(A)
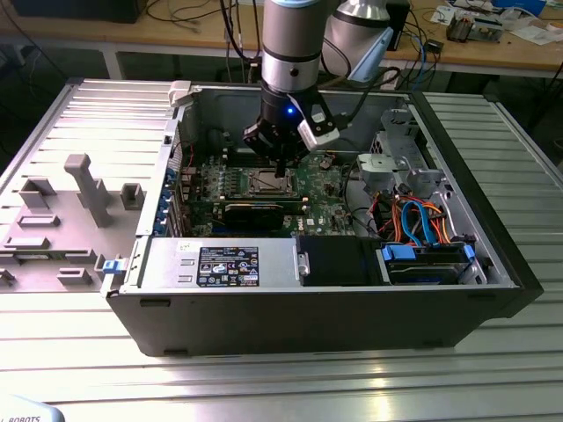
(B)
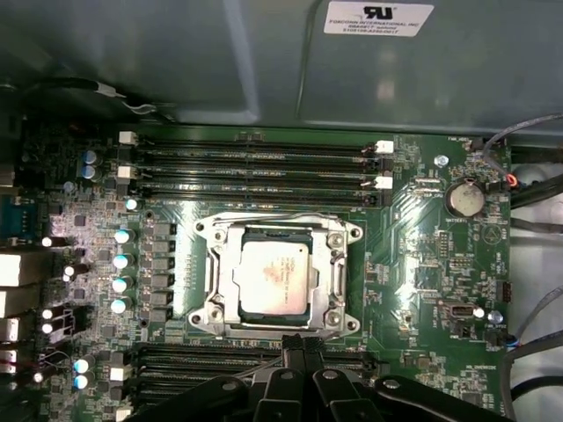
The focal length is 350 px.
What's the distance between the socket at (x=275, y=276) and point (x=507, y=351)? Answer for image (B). approx. 140 mm
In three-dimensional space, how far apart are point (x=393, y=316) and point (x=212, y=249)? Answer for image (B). approx. 117 mm
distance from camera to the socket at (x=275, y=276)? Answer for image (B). approx. 204 mm
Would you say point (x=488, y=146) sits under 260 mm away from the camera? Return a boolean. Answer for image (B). true
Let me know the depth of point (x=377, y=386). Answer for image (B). approx. 105 mm
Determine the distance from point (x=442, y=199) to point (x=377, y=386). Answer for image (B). approx. 143 mm
